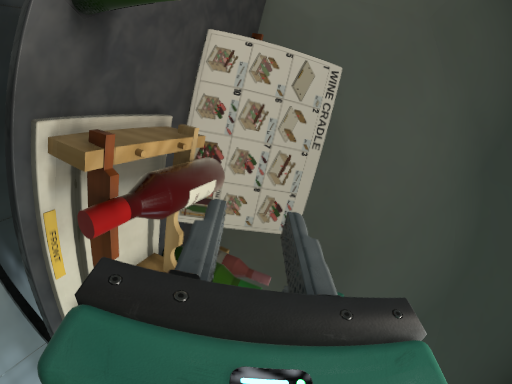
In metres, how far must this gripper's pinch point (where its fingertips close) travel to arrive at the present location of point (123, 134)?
0.218

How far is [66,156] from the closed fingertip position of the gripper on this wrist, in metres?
0.192

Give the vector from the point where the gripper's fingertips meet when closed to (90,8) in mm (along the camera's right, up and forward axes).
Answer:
(-174, 212, 16)

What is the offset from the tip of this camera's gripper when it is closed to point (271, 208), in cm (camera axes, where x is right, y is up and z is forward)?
(3.7, -2.1, 43.1)

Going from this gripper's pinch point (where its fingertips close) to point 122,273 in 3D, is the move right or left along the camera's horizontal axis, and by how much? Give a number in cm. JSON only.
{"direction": "left", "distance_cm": 4.0}

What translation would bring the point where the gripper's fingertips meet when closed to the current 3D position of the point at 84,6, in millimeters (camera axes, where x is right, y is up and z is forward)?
(-181, 214, 12)

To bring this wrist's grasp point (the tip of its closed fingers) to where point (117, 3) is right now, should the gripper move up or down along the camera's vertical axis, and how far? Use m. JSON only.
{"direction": "up", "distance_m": 0.198}

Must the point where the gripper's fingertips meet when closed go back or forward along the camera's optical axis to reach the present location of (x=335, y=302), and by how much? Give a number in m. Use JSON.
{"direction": "back", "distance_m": 0.089}

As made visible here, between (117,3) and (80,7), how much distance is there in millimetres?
60

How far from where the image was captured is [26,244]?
8.61 inches

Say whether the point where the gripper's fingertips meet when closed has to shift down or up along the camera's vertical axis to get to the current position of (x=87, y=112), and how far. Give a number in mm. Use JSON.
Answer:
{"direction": "up", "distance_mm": 119}

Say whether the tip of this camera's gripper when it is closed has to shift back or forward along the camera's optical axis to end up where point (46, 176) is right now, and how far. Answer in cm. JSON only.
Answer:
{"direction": "forward", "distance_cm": 5.3}

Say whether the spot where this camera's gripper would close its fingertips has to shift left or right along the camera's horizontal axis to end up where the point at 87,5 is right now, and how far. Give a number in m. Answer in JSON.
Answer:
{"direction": "left", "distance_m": 0.175}

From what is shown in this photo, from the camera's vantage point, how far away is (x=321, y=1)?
1.947 feet

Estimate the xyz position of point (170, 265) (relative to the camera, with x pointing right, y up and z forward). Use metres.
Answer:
(-0.155, -0.133, 0.432)

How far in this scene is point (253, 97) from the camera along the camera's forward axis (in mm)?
497

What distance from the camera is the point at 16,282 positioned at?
741 millimetres

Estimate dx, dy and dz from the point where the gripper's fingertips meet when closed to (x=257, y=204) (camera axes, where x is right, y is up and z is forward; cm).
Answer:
(0.4, -1.1, 42.0)
